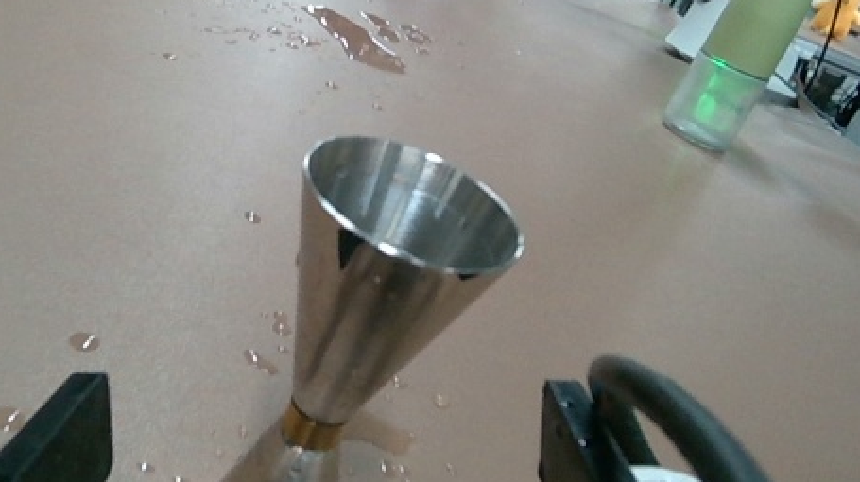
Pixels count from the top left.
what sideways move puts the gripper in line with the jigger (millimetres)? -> right 16 millimeters
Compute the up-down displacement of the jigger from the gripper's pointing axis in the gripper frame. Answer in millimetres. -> up 41 millimeters
